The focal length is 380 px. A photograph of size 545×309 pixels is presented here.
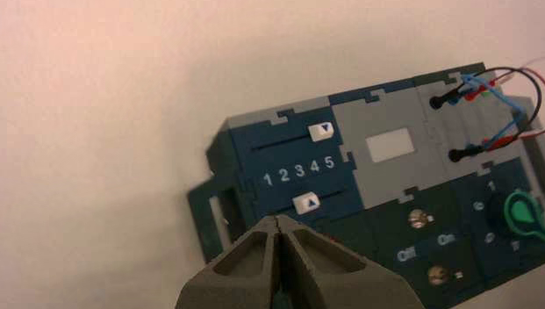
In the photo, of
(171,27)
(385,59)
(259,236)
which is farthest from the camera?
(385,59)

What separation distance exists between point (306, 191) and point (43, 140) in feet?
0.840

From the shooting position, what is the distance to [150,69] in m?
0.397

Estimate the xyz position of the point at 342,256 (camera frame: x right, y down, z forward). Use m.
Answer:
(0.018, 0.027, 0.099)

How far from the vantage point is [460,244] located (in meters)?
0.375

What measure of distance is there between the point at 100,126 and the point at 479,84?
39.8 centimetres

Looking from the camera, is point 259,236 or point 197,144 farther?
point 197,144

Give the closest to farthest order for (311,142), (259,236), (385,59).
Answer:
(259,236) → (311,142) → (385,59)

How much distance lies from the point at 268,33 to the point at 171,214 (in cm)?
23.3

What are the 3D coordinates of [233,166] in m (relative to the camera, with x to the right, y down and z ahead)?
(-0.033, 0.010, 0.326)

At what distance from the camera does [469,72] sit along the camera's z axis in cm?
42.8

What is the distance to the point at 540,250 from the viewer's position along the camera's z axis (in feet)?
1.312

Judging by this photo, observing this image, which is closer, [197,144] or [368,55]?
[197,144]

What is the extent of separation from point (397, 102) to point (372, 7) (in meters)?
0.172

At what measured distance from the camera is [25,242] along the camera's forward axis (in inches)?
13.24

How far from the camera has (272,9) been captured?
45.4 centimetres

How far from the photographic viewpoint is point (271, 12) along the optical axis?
1.483 ft

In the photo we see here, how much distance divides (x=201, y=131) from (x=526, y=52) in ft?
1.567

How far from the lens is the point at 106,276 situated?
350 millimetres

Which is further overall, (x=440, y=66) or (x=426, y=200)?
(x=440, y=66)

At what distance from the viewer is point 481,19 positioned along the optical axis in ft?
1.795

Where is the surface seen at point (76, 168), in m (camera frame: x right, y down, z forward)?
(-0.192, 0.014, 0.362)

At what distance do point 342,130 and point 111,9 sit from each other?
0.273 metres
